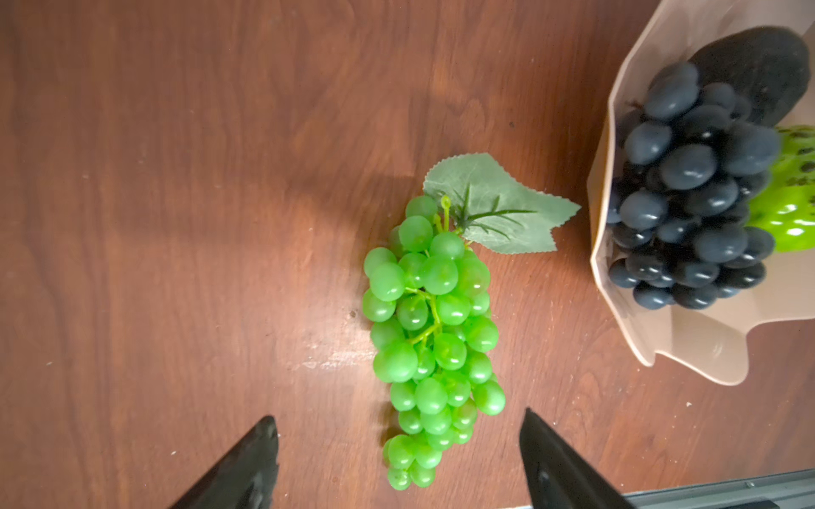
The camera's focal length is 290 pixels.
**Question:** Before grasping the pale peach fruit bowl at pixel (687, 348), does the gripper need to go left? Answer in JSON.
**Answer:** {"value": false}

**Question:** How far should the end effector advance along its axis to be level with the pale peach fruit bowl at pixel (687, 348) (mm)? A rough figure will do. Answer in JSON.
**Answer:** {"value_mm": 86}

